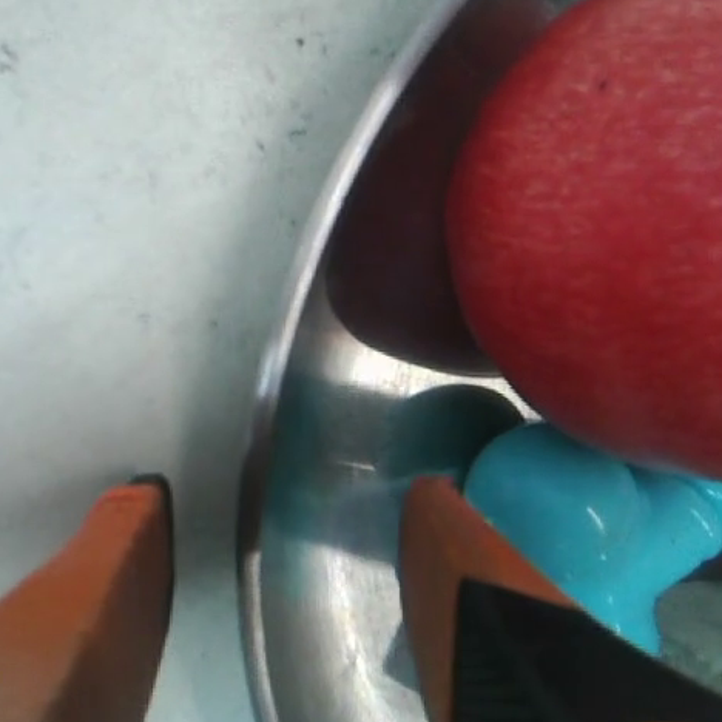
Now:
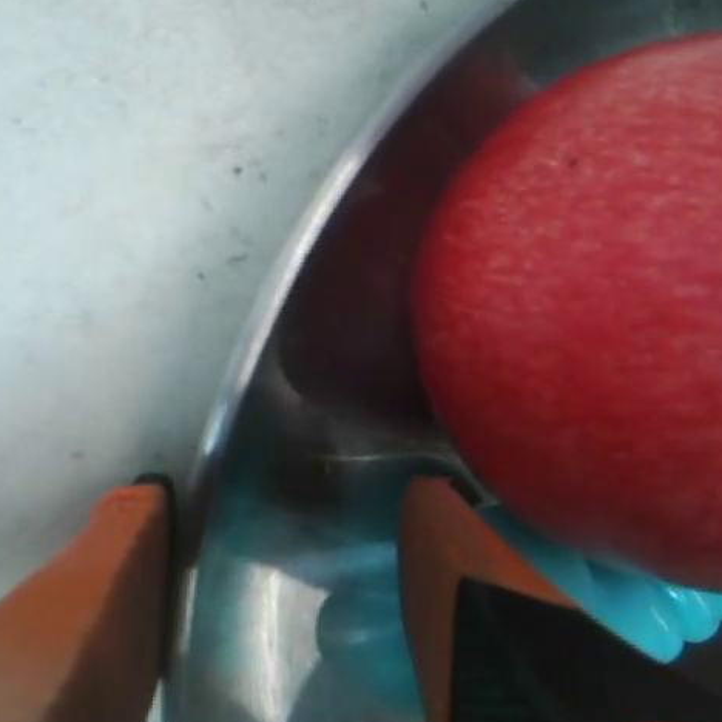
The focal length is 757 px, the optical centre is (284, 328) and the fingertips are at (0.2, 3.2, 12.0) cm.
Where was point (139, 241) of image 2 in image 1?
[204, 106]
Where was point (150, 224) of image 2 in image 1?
[215, 88]
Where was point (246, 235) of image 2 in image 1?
[306, 109]
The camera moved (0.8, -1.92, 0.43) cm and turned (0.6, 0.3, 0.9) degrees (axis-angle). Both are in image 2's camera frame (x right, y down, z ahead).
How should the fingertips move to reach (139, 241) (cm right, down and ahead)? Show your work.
Same point in image 1: (204, 106)
Lens distortion: small
Without the rotation = (204, 106) rotated by (-0.6, -0.3, -0.9) degrees = (197, 116)
Disparity in y = 116 − 241 = -125 px
Pixels from centre = 116 − 328 = -212 px
Depth = (focal length × move down − pixels from centre × move ahead) / disparity = (757 × (-1.92) − (-212) × 0.43) / (-125) = (-1453.44 − (-91.16)) / (-125) = -1362.28 / (-125) = 10.9 cm
Right of the camera = (x − centre x) × depth / focal length = (139 − 284) × 10.9 / 757 = -2.1 cm
Down from the camera = (y − centre y) × depth / focal length = (241 − 328) × 10.9 / 757 = -1.3 cm
Offset = (right, down, depth) − fingertips = (-2.1, -1.3, 10.9) − (0.2, 3.2, 12.0) = (-2.3, -4.5, -1.1) cm
Between the fingers? no
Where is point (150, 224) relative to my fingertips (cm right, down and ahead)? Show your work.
Same point in image 1: (215, 88)
Lens distortion: small
Without the rotation = (215, 88) rotated by (-0.6, -0.3, -0.9) degrees = (208, 98)
Disparity in y = 98 − 224 = -126 px
Pixels from centre = 98 − 328 = -230 px
Depth = (focal length × move down − pixels from centre × move ahead) / disparity = (757 × (-1.92) − (-230) × 0.43) / (-126) = (-1453.44 − (-98.9)) / (-126) = -1354.54 / (-126) = 10.8 cm
Right of the camera = (x − centre x) × depth / focal length = (150 − 284) × 10.8 / 757 = -1.9 cm
Down from the camera = (y − centre y) × depth / focal length = (224 − 328) × 10.8 / 757 = -1.5 cm
Offset = (right, down, depth) − fingertips = (-1.9, -1.5, 10.8) − (0.2, 3.2, 12.0) = (-2.1, -4.7, -1.2) cm
Between the fingers? no
